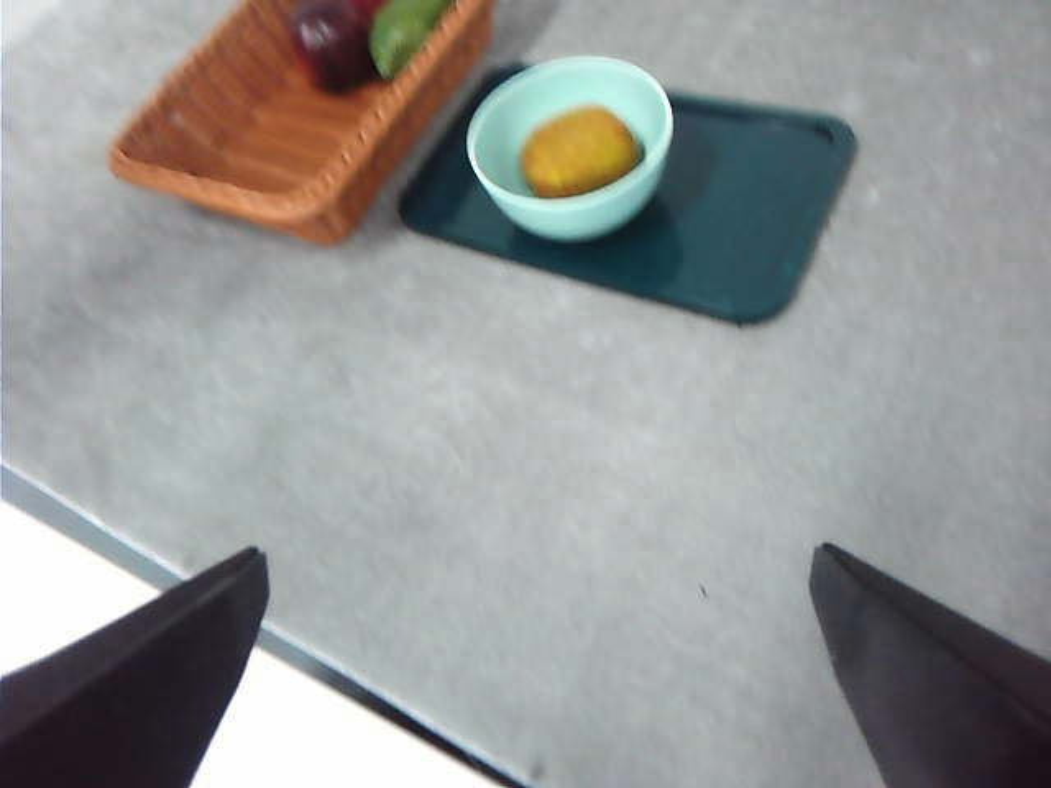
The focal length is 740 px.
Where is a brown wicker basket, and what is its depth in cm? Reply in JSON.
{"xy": [235, 135], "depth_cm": 56.2}
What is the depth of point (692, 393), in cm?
39.9
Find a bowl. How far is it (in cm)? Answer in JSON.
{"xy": [549, 89], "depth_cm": 47.1}
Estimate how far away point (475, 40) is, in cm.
55.1
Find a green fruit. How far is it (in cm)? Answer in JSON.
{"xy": [388, 50], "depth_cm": 51.8}
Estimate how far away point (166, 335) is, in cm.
49.2
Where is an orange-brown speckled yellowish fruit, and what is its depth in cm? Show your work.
Position in the image: (585, 148)
Edge pixels: (524, 175), (629, 130)
Size in pixels = √((629 − 524)² + (175 − 130)²) = 114 px
Real size ≈ 7.0 cm
Depth = focal length × real size ÷ size in pixels = 740 × 7.0 ÷ 114 = 45.4 cm
